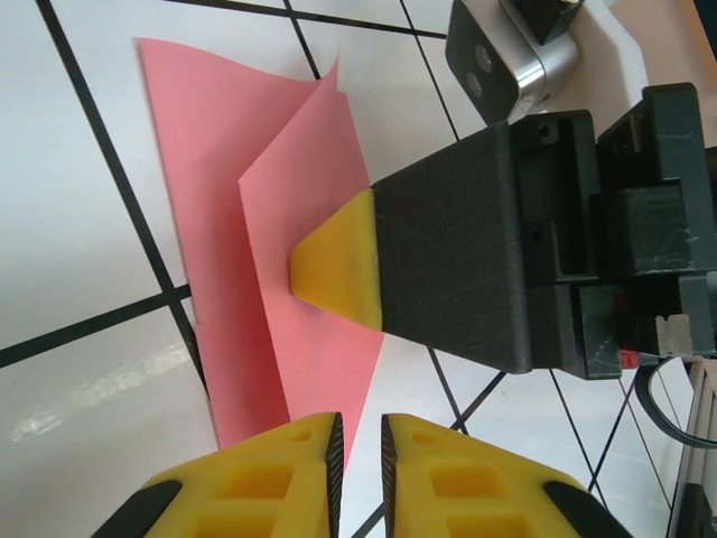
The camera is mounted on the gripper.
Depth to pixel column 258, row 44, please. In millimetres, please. 178 millimetres
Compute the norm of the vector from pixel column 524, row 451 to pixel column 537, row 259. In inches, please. 6.7 inches
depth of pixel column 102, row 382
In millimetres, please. 113 millimetres
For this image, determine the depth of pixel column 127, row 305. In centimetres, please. 12.1 centimetres
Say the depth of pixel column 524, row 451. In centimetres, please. 23.5 centimetres
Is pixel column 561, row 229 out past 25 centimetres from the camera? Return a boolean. False
